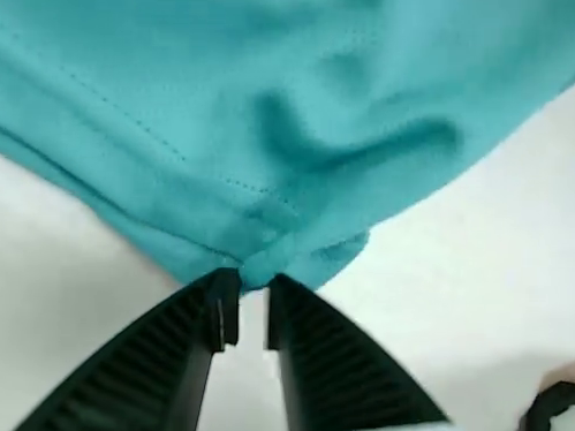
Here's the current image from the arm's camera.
Need depth of pixel (345,60) from the camera. Roughly is fine.
5 in
Which is at a greater distance from the camera, pixel (547,115) or pixel (222,430)?
Pixel (222,430)
Along the viewing direction, how far away is pixel (334,392)? Roughly is fine.
4 in
